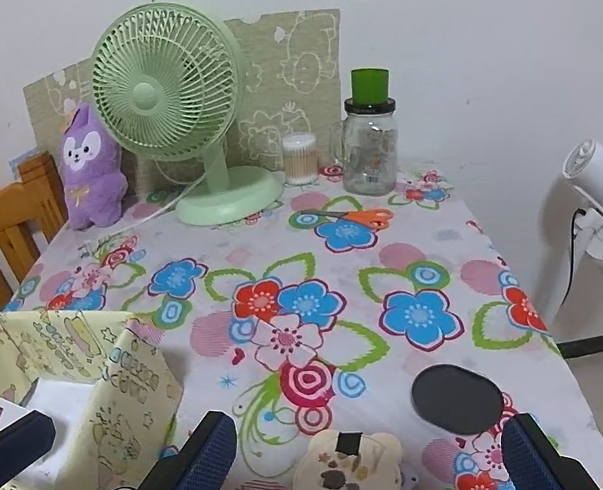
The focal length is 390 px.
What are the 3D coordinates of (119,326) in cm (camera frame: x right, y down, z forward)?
(-14.0, 5.5, 27.0)

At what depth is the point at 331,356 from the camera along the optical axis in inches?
13.14

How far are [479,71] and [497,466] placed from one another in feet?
2.08

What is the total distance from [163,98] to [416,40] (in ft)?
1.37

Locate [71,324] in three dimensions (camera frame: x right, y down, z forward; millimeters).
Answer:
(-193, 55, 279)

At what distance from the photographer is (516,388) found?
0.896 ft

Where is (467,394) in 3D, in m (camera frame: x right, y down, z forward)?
(0.125, 0.112, 0.261)

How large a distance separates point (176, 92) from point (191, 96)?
0.02m

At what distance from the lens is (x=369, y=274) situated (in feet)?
1.39

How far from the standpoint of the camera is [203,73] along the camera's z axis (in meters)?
0.41

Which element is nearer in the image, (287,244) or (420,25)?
(287,244)

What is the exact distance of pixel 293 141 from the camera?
61.5cm

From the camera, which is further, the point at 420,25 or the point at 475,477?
the point at 420,25

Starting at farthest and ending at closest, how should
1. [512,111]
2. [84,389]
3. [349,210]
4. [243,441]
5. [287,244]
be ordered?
[512,111]
[349,210]
[287,244]
[84,389]
[243,441]

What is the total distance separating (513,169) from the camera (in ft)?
2.30

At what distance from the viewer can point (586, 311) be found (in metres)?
0.94

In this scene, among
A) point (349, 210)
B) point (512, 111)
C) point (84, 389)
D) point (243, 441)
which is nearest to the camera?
point (243, 441)

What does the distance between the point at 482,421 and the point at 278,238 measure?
1.126 feet

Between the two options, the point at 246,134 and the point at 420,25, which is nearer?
the point at 420,25

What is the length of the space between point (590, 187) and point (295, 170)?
50.8 cm

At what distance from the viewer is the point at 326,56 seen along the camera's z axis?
602 mm

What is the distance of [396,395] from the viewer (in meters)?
0.29

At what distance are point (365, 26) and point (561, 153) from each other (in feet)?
1.55
